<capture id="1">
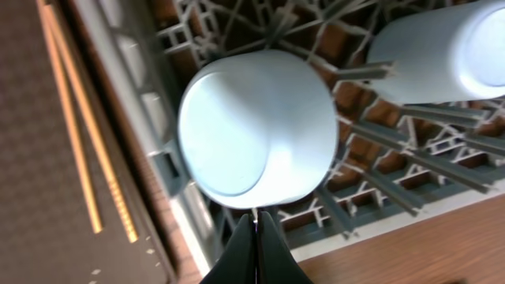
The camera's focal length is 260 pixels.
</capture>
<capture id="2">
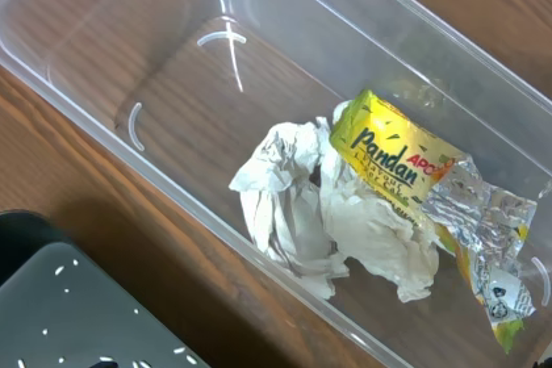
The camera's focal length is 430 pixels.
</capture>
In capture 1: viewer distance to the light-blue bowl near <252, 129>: 14.9 centimeters
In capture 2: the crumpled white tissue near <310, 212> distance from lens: 23.9 centimeters
